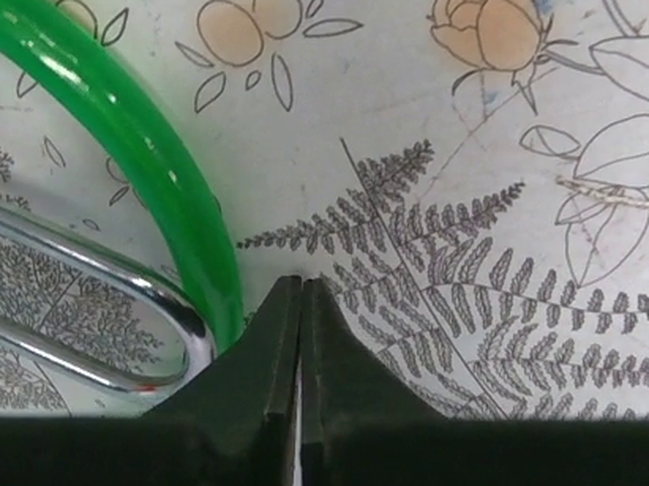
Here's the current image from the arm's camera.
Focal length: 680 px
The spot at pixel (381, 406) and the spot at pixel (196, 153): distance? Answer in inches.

3 inches

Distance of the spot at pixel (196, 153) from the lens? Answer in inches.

5 inches

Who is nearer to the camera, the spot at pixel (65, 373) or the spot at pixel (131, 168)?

The spot at pixel (131, 168)

